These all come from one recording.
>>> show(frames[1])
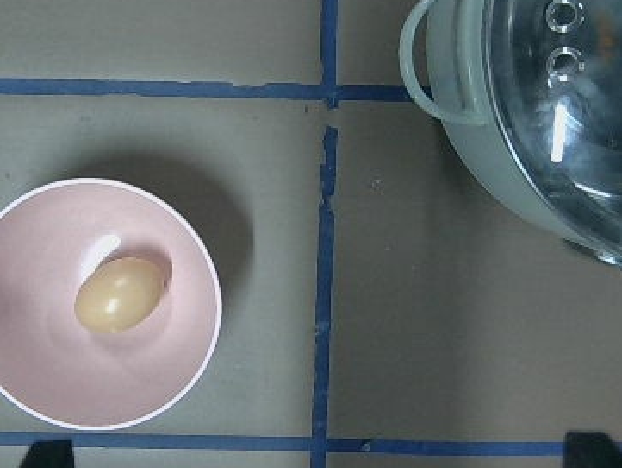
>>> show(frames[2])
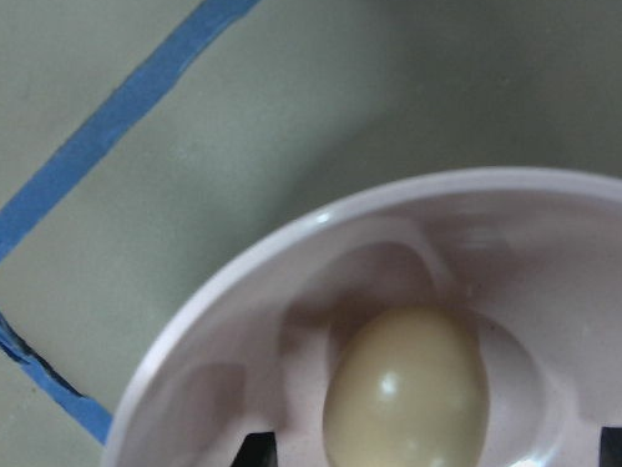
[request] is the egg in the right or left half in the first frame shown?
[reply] left
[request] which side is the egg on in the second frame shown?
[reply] right
